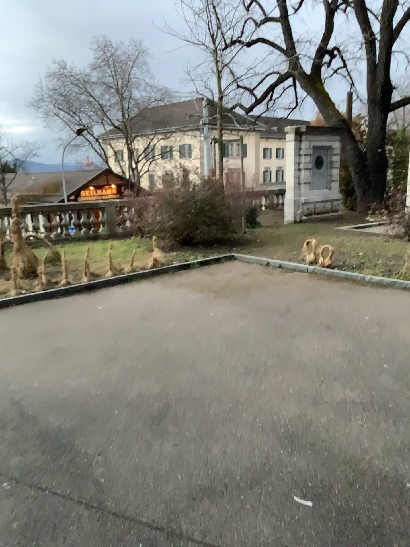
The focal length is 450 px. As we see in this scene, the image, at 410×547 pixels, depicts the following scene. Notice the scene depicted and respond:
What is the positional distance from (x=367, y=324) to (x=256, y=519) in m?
2.84

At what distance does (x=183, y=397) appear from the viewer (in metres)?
3.18

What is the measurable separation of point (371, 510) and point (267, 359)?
177 cm

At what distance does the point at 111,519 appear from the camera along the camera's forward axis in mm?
2059

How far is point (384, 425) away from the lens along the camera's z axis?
2.73 m

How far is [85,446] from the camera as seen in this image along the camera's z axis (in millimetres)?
2627

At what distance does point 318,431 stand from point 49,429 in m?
1.64

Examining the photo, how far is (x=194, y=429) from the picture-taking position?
2768 mm

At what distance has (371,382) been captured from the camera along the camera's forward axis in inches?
129

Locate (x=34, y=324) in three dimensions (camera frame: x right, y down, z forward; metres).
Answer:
(-1.83, 0.62, 4.89)

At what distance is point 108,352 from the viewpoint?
4.05 m

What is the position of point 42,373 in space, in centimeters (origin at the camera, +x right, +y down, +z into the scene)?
(-130, 86, 366)

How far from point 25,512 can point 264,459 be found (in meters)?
1.21

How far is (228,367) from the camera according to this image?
12.0ft

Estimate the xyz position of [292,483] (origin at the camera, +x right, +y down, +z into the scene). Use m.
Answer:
(0.44, 1.07, 2.27)

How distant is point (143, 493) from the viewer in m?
2.22
